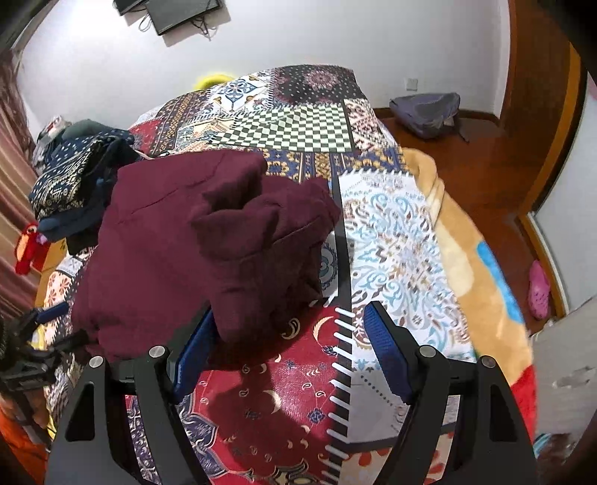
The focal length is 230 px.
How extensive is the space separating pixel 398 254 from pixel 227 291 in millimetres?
134

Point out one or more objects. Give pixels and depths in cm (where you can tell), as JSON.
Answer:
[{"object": "bedspread", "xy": [395, 231], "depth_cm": 19.2}, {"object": "floor", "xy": [485, 156]}]

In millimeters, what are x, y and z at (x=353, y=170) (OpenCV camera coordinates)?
(77, -95, 268)

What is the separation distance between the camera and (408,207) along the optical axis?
21.2cm

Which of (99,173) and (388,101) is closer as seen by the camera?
(99,173)

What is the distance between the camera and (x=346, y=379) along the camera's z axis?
4.47 inches

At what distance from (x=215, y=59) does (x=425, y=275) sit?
4.928ft

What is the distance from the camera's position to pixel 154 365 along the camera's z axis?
0.201ft

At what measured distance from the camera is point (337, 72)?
1.768 feet

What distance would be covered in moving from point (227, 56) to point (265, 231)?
1.449m

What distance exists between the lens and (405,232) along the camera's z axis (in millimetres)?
194

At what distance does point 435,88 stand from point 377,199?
165.1 centimetres

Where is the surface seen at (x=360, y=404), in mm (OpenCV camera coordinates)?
(39, 88, 103)

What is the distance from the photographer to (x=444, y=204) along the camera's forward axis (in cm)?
23.6

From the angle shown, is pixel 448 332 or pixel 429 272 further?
pixel 429 272

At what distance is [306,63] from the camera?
3.439 ft

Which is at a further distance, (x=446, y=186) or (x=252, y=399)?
(x=446, y=186)

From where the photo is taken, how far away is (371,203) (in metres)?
0.210
